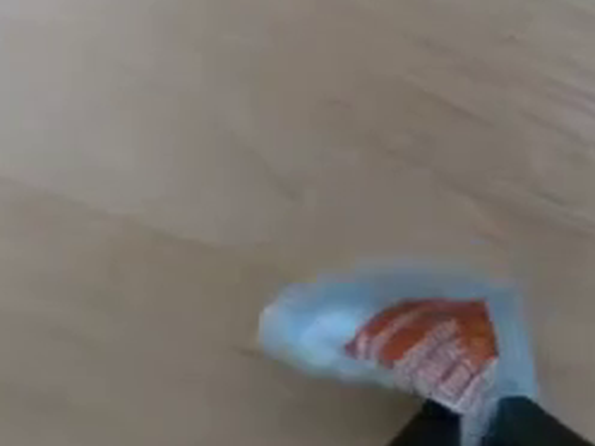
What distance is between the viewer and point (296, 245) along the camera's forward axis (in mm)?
99

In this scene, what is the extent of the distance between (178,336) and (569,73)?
2.33 inches

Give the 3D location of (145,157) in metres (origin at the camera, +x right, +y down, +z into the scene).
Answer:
(-0.018, -0.008, 0.097)

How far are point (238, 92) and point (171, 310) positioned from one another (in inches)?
1.14

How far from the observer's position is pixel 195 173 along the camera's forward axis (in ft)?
0.320

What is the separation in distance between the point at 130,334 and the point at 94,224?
15 millimetres

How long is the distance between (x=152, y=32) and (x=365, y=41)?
0.96 inches

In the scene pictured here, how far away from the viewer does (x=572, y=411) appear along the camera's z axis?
102 millimetres

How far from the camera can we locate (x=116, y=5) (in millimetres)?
93

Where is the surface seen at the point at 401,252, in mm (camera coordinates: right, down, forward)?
(13, 4, 98)

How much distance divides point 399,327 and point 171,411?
1.29 inches

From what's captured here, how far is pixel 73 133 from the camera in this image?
0.097 m

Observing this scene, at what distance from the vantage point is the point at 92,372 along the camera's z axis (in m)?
0.105

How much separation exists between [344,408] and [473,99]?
0.044 m

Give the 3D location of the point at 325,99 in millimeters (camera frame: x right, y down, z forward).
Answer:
(4, -14, 94)

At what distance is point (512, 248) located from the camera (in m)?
0.097

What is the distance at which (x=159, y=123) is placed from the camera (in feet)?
0.316

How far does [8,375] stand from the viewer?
4.15 inches
